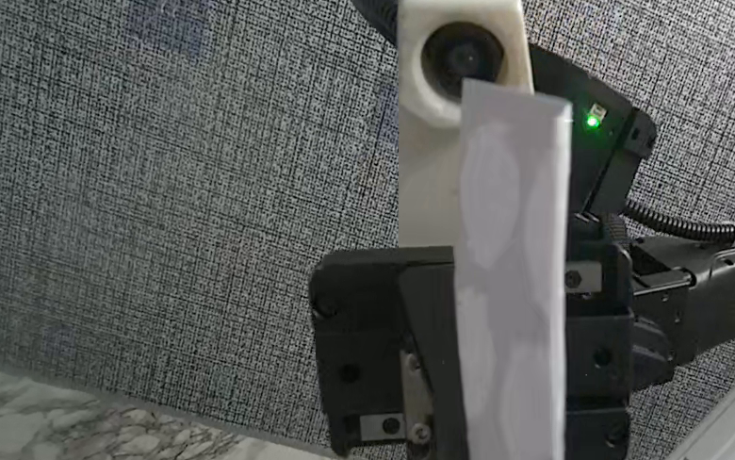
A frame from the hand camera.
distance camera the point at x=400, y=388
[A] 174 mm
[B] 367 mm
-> A
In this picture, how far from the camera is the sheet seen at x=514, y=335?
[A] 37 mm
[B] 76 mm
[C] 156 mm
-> B
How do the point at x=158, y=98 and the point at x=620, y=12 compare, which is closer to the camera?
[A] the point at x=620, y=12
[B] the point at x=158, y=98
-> A
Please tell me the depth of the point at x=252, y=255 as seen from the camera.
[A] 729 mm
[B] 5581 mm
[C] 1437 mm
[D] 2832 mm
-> A
